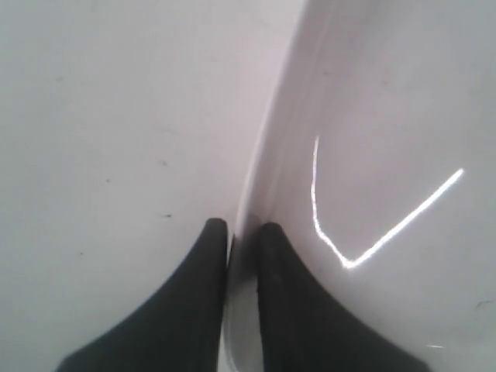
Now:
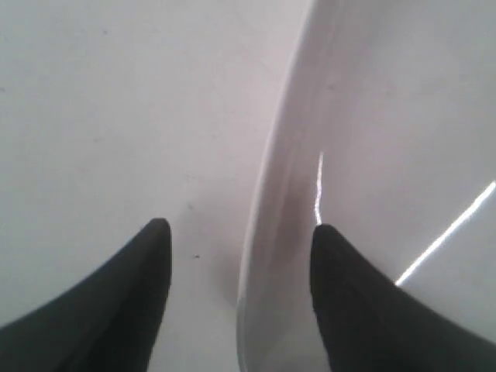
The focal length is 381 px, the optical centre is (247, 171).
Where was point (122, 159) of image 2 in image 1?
[99, 105]
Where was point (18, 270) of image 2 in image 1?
out of view
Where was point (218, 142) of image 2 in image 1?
[205, 95]
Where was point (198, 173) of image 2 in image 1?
[180, 128]
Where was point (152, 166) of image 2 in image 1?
[131, 115]
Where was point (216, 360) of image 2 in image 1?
hidden
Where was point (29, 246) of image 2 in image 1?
out of view
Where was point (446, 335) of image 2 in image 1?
on the gripper
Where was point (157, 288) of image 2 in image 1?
on the gripper
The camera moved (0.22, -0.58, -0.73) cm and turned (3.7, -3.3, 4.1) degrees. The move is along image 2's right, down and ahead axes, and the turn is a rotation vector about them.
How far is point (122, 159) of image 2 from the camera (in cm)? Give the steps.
Match in image 1: (99, 105)
Lens distortion: small
Corrected for the turn = (99, 105) rotated by (-3.7, 3.3, -4.1) degrees = (121, 141)
Parallax in y = 141 - 159 = -18 px
Pixels from centre = 141 - 171 = -30 px
Depth = (focal length × move down - pixels from centre × move ahead) / parallax = (381 × (-0.58) - (-30) × (-0.73)) / (-18) = (-220.98 - 21.9) / (-18) = -242.88 / (-18) = 13.5 cm
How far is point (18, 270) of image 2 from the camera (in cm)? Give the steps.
Match in image 1: out of view, so can't triangulate
Depth by eye ≈ 14.4 cm
